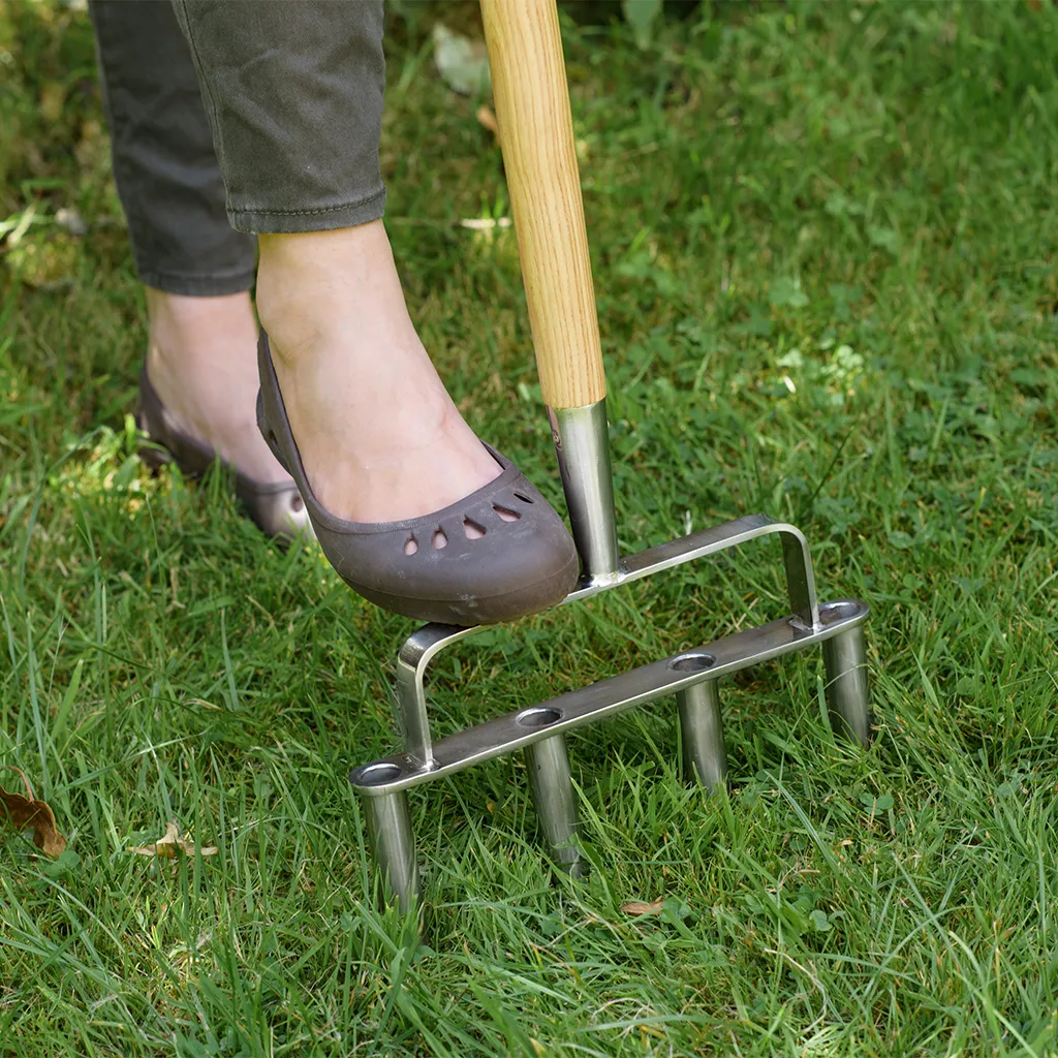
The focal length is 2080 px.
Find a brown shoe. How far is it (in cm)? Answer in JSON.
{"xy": [454, 566], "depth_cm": 108.4}
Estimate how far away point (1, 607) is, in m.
1.357
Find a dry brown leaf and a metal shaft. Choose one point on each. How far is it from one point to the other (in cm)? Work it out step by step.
Dry brown leaf: at (173, 845), depth ≈ 115.4 cm
Metal shaft: at (588, 487), depth ≈ 112.8 cm
Gap across the image ≈ 30.3 cm
Depth gap = 115.4 − 112.8 = 2.6 cm
Distance = √(gap across the image² + depth gap²) = √(30.3² + 2.6²) = 30.4 cm
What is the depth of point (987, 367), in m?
1.503
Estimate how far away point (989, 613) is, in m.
1.250
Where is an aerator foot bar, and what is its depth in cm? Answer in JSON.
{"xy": [600, 706], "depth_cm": 109.8}
